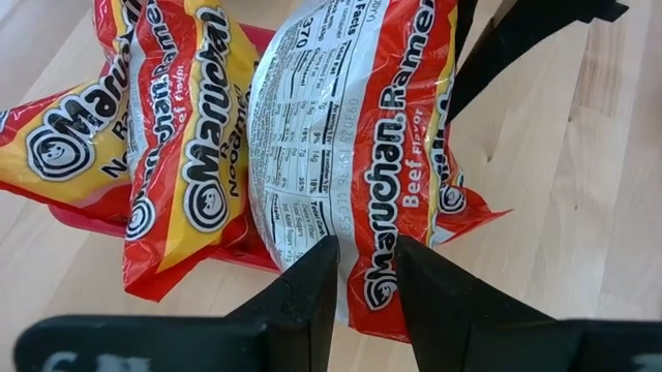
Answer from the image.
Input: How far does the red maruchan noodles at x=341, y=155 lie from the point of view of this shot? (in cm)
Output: About 11.0 cm.
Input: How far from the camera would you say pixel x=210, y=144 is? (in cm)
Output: About 12.5 cm.
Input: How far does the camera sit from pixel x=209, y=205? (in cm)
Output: About 12.3 cm.
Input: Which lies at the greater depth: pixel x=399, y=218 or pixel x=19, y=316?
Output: Pixel x=19, y=316.
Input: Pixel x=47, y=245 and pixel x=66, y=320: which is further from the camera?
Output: Pixel x=47, y=245.
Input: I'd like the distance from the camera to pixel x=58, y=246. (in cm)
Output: About 21.1 cm.
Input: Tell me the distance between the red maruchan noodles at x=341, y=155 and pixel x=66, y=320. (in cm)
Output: About 8.5 cm.
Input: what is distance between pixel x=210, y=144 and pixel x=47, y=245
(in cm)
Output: About 17.0 cm.
